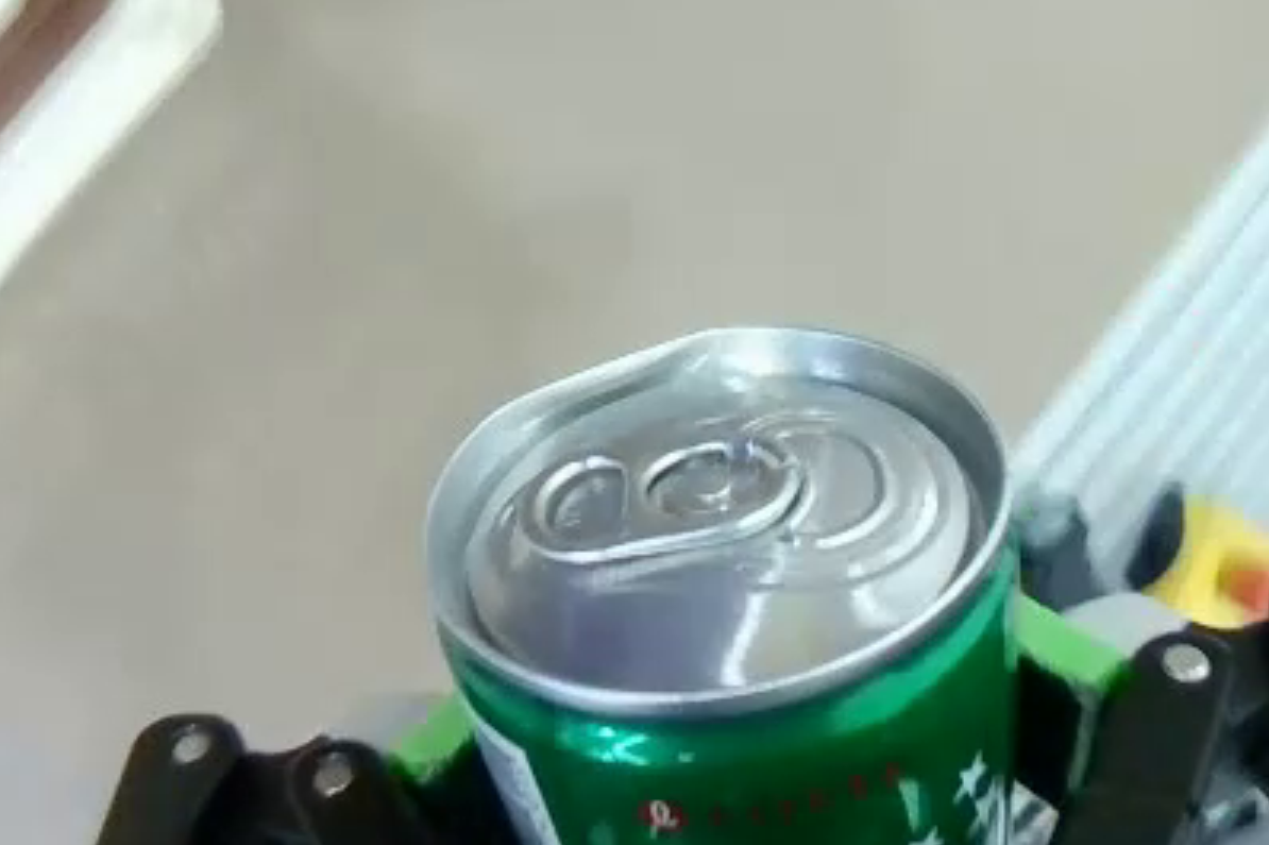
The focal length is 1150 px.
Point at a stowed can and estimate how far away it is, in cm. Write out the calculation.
Position in the image: (722, 556)
Opposite edges: (451, 657), (1004, 621)
Size in pixels = sqrt((1004 - 451)**2 + (657 - 621)**2) = 554 px
Actual size ~ 5.2 cm
Depth = focal length * actual size / size in pixels = 1150 * 5.2 / 554 = 10.8 cm
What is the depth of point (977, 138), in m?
0.441
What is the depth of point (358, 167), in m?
0.367
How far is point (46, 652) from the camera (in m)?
0.350
